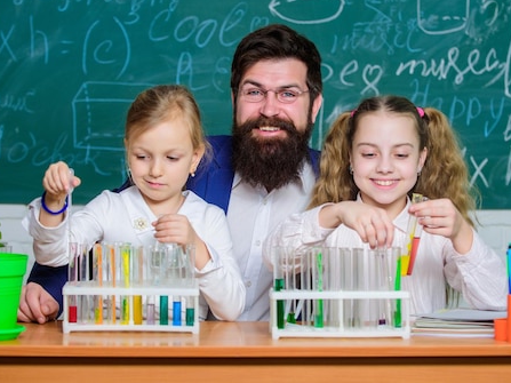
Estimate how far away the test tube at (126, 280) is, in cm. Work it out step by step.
Endpoints: (125, 245), (125, 324)
Actual size ≈ 14.0 cm
Apparent size = 324 − 245 = 79 px
Focal length ≈ 1630 px
Distance from the camera = focal length × actual size / apparent size = 1630 × 14.0 / 79 = 288.9 cm
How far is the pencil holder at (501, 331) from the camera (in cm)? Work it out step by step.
Endpoints: (500, 318), (500, 341)
Actual size ≈ 4.0 cm
Apparent size = 341 − 318 = 23 px
Distance from the camera = focal length × actual size / apparent size = 1630 × 4.0 / 23 = 283.5 cm
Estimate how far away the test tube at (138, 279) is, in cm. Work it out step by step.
Endpoints: (137, 249), (137, 325)
Actual size ≈ 13.4 cm
Apparent size = 325 − 249 = 76 px
Distance from the camera = focal length × actual size / apparent size = 1630 × 13.4 / 76 = 287.4 cm
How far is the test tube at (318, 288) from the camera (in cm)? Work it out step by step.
Endpoints: (320, 251), (318, 328)
Actual size ≈ 13.4 cm
Apparent size = √((320 − 318)² + (328 − 251)²) = 77 px
Distance from the camera = focal length × actual size / apparent size = 1630 × 13.4 / 77 = 283.7 cm
